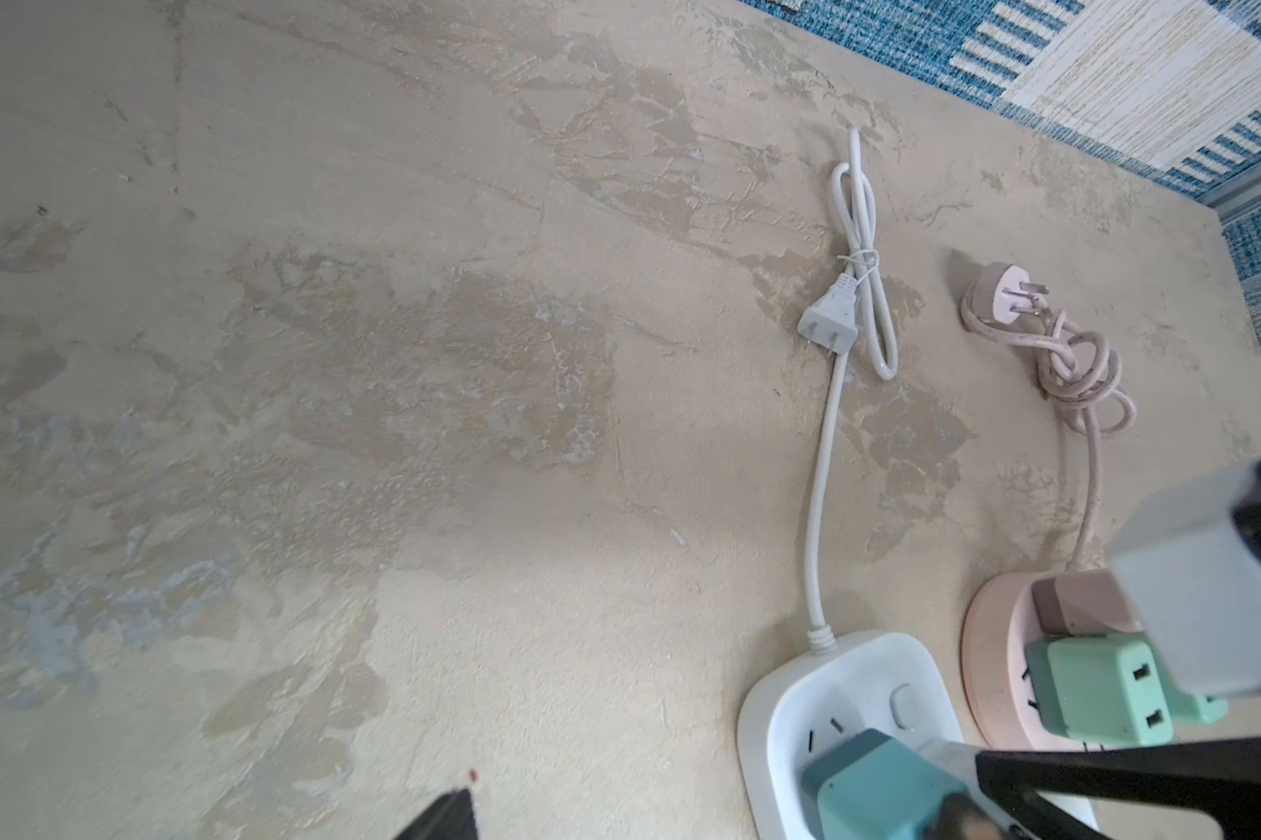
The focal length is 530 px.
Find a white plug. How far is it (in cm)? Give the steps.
Pixel: (828, 324)
Edges: (820, 345), (854, 277)
Size in the image = √((854 - 820)² + (345 - 277)²) = 76 px
Physical size ≈ 4.4 cm
Distance from the camera = focal length × physical size / size in the image = 530 × 4.4 / 76 = 30.7 cm
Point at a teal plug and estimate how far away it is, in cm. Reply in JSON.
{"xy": [871, 791], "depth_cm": 18.0}
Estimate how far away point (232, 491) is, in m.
0.18
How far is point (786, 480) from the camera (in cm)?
27.1
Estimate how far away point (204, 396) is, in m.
0.18
